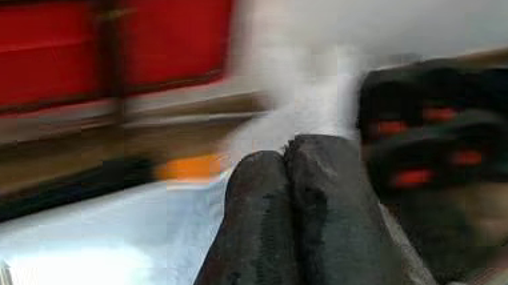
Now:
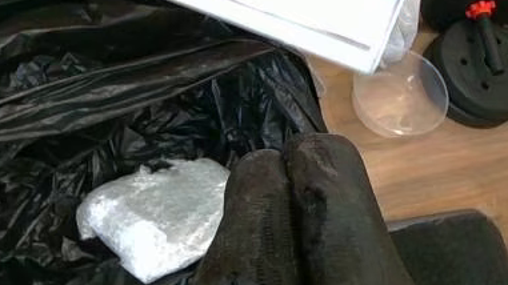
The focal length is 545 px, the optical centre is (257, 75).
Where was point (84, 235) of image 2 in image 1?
out of view
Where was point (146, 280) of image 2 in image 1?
out of view
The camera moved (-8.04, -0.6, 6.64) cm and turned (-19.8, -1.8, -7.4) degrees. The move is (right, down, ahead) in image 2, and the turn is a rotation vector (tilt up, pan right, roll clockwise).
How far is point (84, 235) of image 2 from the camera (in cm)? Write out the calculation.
In image 1: out of view, so can't triangulate
Estimated depth ≈ 63.3 cm
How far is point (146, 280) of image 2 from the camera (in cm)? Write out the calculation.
In image 1: out of view, so can't triangulate
Estimated depth ≈ 58.5 cm
